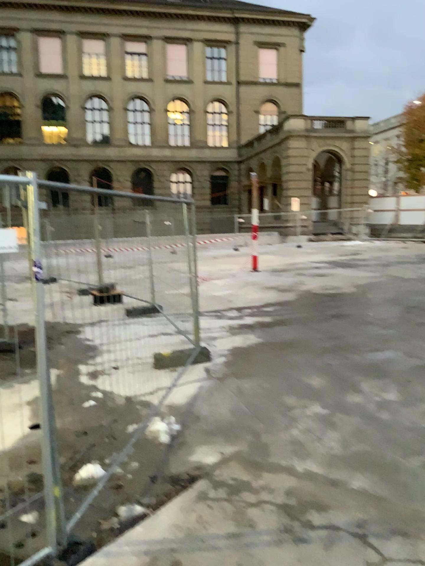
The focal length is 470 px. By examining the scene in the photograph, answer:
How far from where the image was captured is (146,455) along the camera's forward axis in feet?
11.8

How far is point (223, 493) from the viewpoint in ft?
9.78

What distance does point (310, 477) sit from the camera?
3.12 metres

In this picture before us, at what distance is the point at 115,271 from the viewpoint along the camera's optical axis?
124 inches

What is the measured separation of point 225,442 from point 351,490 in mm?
1106

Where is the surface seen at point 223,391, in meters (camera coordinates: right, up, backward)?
(0.12, -1.17, -4.79)

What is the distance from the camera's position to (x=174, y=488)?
3078 mm

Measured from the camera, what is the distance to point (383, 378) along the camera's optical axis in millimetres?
4887

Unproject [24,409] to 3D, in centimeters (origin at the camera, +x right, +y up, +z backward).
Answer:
(-188, -133, -472)

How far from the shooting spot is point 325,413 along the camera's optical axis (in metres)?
4.14

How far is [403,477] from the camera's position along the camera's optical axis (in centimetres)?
309

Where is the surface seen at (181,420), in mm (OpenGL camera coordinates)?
(-269, -1284, -4211)

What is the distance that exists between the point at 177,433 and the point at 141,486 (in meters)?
0.85

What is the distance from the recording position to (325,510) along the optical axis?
273cm
